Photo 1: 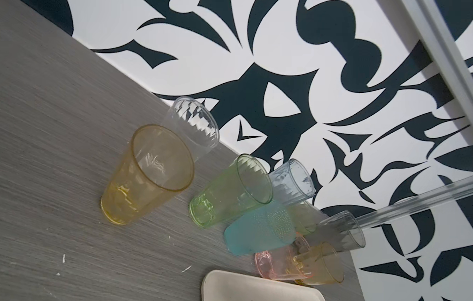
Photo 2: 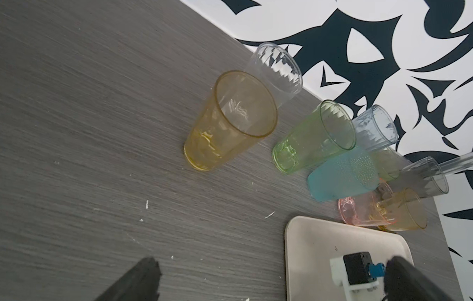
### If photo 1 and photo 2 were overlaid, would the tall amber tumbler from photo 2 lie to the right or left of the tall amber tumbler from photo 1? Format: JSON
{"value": "right"}

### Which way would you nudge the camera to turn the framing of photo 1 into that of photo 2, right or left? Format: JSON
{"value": "left"}

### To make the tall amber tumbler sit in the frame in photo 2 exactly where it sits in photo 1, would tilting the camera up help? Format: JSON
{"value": "yes"}

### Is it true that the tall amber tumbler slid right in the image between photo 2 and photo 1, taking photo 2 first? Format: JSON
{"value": "no"}

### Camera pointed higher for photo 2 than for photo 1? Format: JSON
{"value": "no"}

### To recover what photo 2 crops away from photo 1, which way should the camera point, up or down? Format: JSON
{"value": "up"}

